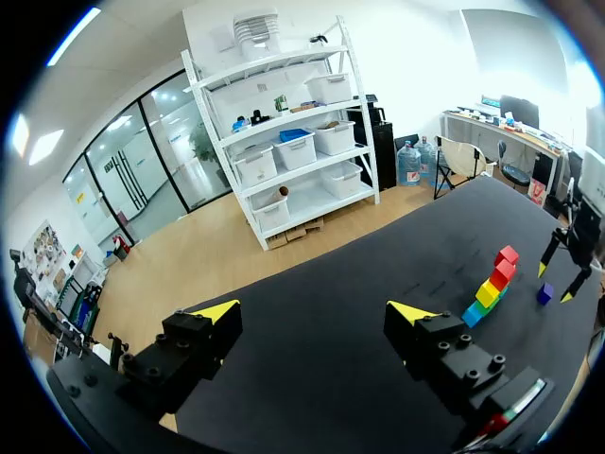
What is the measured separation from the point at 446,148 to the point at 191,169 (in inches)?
122.88

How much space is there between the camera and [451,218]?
1.449 ft

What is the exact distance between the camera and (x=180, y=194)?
2.519m

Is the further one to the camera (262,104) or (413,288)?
(262,104)

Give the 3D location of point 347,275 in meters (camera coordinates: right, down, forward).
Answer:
(0.073, 0.092, 0.399)

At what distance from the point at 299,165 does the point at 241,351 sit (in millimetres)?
1296

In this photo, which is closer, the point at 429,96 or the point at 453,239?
the point at 453,239

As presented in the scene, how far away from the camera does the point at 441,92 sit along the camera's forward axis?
5.587 feet

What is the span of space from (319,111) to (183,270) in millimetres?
1866

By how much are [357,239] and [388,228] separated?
87 mm

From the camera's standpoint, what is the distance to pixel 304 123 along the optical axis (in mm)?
1584

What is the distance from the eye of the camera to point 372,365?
0.247 m

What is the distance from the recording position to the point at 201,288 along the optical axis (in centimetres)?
143.6

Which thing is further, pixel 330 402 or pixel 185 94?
pixel 185 94

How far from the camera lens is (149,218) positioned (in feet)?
8.115

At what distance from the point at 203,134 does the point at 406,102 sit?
2.628m

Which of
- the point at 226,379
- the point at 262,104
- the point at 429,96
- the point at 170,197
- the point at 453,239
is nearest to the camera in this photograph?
the point at 226,379

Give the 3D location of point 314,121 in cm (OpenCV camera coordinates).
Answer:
(2.2, -98.9, 160.5)

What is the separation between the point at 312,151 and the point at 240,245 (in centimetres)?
105.5

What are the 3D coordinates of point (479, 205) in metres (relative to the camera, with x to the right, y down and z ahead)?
(0.511, -0.078, 0.443)

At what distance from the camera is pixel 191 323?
6.7 centimetres

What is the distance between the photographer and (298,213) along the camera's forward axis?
65.75 inches

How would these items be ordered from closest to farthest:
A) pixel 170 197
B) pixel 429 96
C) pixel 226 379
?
pixel 226 379
pixel 429 96
pixel 170 197
